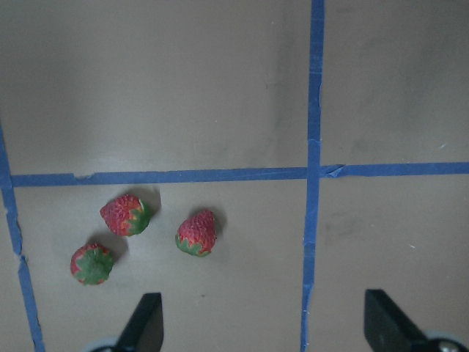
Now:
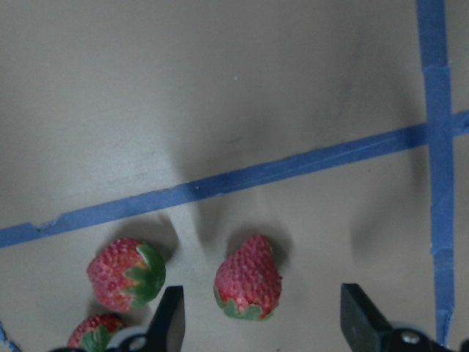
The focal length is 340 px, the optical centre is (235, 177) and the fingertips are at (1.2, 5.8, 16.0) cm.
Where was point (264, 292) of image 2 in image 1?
[205, 238]
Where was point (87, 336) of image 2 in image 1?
[89, 251]
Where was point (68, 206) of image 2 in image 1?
[100, 169]
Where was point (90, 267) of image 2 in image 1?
[106, 206]
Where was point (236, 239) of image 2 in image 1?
[195, 210]
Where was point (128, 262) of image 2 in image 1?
[133, 206]
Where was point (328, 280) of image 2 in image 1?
[242, 248]
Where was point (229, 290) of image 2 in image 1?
[185, 233]
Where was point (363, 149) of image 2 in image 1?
[273, 174]
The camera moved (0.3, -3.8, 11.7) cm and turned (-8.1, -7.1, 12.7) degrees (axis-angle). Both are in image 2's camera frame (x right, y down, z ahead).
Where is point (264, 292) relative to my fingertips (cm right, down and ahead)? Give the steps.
Same point in image 1: (205, 238)
Lens distortion: small
With the camera's turn undone = (205, 238) rotated by (8.1, 7.1, -12.7) degrees = (256, 190)
Parallax in y = 190 − 292 = -102 px
Pixels from centre = 190 − 177 = 13 px
Depth = (focal length × move down − pixels from centre × move ahead) / parallax = (340 × (-3.8) − 13 × 11.7) / (-102) = (-1292 − 152.1) / (-102) = -1444.1 / (-102) = 14.2 cm
Right of the camera = (x − centre x) × depth / focal length = (264 − 235) × 14.2 / 340 = 1.2 cm
Down from the camera = (y − centre y) × depth / focal length = (292 − 177) × 14.2 / 340 = 4.8 cm
Offset = (right, down, depth) − fingertips = (1.2, 4.8, 14.2) − (1.2, 5.8, 16.0) = (0.0, -1.0, -1.8) cm
Between the fingers? maybe
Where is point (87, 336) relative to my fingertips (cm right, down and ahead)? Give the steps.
Same point in image 1: (89, 251)
Lens distortion: small
With the camera's turn undone = (89, 251) rotated by (8.1, 7.1, -12.7) degrees = (152, 224)
Parallax in y = 224 − 336 = -112 px
Pixels from centre = 224 − 177 = 47 px
Depth = (focal length × move down − pixels from centre × move ahead) / parallax = (340 × (-3.8) − 47 × 11.7) / (-112) = (-1292 − 549.9) / (-112) = -1841.9 / (-112) = 16.4 cm
Right of the camera = (x − centre x) × depth / focal length = (87 − 235) × 16.4 / 340 = -7.1 cm
Down from the camera = (y − centre y) × depth / focal length = (336 − 177) × 16.4 / 340 = 7.7 cm
Offset = (right, down, depth) − fingertips = (-7.1, 7.7, 16.4) − (1.2, 5.8, 16.0) = (-8.3, 1.9, 0.4) cm
Between the fingers? no
